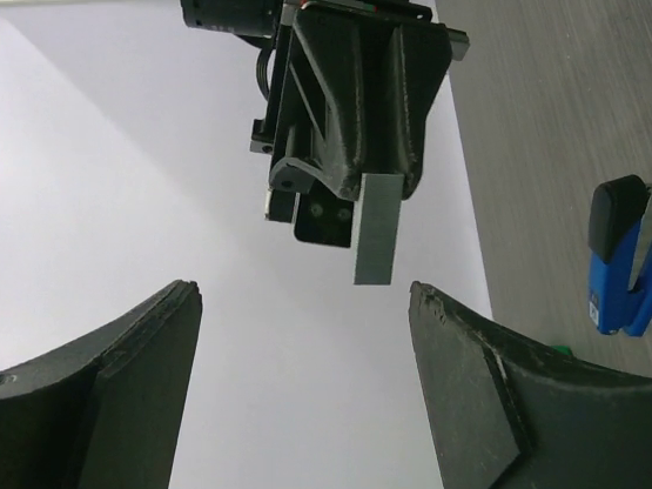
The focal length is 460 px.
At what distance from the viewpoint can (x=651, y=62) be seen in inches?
14.09

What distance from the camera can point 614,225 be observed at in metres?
0.328

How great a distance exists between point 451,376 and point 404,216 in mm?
676

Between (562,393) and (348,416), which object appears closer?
(562,393)

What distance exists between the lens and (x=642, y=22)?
14.35 inches

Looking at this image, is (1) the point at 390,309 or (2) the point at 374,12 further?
(1) the point at 390,309

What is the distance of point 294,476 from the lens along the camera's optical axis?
2.143 feet

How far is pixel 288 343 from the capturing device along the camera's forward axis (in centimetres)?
70.5

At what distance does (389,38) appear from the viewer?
0.176 meters

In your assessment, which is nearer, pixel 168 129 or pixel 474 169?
pixel 474 169

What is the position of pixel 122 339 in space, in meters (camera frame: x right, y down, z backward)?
(-0.042, 0.020, -0.095)

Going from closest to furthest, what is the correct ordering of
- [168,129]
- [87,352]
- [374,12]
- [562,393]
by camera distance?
[562,393]
[87,352]
[374,12]
[168,129]

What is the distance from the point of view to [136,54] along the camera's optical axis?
2.756 feet

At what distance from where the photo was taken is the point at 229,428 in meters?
0.667

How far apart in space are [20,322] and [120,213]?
0.228 metres

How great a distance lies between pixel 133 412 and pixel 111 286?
0.701 m

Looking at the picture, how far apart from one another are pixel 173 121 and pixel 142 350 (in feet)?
2.565

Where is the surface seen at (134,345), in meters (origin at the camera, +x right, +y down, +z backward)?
(-0.040, 0.021, -0.094)

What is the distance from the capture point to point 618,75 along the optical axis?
39.6 cm

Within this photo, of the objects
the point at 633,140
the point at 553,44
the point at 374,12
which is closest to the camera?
the point at 374,12

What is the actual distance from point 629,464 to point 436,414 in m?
0.072

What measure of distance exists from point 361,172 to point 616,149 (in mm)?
371

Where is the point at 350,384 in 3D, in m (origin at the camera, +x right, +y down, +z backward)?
(0.036, 0.209, -0.693)
